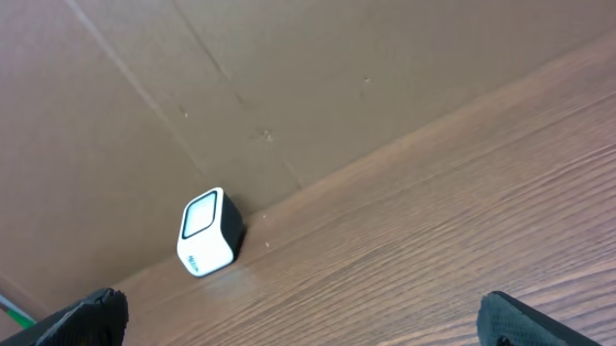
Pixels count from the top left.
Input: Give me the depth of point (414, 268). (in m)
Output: 0.348 metres, roughly.
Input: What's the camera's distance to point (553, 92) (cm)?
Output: I'd say 46.9 centimetres.
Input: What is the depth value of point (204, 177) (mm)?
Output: It's roughly 679 millimetres from the lens.
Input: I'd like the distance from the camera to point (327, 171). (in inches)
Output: The depth is 25.6 inches.
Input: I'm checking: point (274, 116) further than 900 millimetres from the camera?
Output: no
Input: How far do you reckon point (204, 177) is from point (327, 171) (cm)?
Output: Estimated: 23.5 centimetres.
